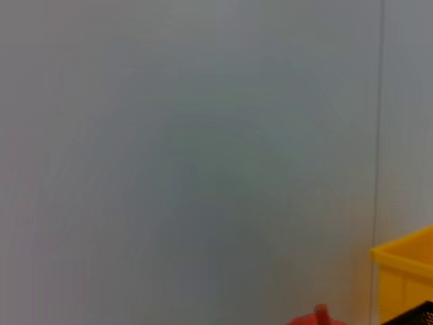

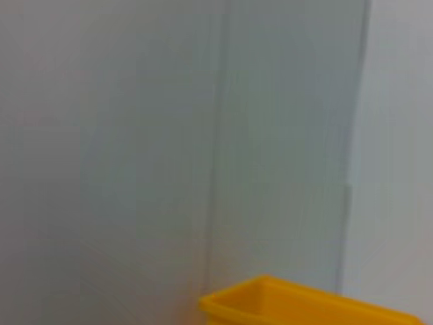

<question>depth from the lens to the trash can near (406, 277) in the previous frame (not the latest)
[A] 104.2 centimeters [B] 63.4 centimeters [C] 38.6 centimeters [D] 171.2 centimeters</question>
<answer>[C] 38.6 centimeters</answer>
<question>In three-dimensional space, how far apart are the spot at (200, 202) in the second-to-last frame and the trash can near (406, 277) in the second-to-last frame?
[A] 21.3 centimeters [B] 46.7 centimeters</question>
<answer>[A] 21.3 centimeters</answer>
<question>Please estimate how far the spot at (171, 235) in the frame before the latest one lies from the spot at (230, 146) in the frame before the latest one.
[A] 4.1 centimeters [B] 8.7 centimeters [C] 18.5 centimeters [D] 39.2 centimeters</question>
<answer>[B] 8.7 centimeters</answer>
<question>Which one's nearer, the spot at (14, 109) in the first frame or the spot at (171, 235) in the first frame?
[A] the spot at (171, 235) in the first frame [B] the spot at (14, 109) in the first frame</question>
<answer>[B] the spot at (14, 109) in the first frame</answer>
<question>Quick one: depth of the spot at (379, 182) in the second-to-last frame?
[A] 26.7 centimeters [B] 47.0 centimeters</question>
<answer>[B] 47.0 centimeters</answer>
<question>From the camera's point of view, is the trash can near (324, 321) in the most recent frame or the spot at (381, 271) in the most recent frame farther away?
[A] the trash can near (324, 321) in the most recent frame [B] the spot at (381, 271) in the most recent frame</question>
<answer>[B] the spot at (381, 271) in the most recent frame</answer>
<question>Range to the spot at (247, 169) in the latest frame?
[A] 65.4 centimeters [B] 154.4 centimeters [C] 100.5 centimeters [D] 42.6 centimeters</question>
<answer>[A] 65.4 centimeters</answer>
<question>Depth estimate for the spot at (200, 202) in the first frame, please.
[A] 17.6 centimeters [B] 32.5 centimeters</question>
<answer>[B] 32.5 centimeters</answer>
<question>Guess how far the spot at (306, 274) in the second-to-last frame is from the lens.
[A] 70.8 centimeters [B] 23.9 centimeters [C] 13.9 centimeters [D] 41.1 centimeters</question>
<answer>[D] 41.1 centimeters</answer>
